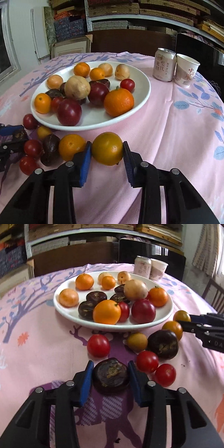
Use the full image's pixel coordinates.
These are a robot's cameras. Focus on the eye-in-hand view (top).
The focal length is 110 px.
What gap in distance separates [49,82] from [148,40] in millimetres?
984

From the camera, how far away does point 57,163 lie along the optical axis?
0.120m

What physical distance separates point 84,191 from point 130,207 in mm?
57

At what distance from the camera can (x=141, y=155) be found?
0.129m

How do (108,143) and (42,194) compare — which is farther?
(108,143)

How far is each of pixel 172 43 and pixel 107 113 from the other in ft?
3.388

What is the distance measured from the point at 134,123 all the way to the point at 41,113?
16.2 cm

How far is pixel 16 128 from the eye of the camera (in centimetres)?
13.0

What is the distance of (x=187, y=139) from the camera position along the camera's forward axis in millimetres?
134

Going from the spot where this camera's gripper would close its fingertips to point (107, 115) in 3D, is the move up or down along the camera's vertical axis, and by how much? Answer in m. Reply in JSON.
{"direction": "up", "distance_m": 0.037}

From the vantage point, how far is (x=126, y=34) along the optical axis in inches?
33.14

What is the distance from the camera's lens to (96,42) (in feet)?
3.239

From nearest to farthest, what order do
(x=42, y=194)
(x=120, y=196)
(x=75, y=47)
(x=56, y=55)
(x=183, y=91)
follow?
(x=42, y=194) → (x=120, y=196) → (x=183, y=91) → (x=75, y=47) → (x=56, y=55)

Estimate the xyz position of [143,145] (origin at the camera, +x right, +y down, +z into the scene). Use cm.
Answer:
(4.4, 4.6, 14.0)

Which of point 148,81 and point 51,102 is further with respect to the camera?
point 148,81

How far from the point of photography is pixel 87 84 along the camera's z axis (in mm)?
152

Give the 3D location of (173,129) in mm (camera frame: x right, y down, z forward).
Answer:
(101, 28, 153)

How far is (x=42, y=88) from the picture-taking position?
0.718ft

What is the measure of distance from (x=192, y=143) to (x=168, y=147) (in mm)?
47

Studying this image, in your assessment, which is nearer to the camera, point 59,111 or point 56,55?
point 59,111

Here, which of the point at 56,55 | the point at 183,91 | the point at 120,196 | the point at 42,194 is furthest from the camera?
the point at 56,55

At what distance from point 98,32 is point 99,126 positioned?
46.81 inches

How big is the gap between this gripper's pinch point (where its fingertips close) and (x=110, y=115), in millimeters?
58

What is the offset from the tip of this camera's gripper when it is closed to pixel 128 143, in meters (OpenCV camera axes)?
(0.028, 0.000, 0.017)

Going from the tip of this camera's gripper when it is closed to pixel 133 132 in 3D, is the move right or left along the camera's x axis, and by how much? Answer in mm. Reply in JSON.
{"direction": "right", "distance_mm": 37}

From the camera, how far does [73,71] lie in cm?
28.9

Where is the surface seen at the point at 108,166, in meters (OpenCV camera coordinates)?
(-0.004, 0.068, 0.121)
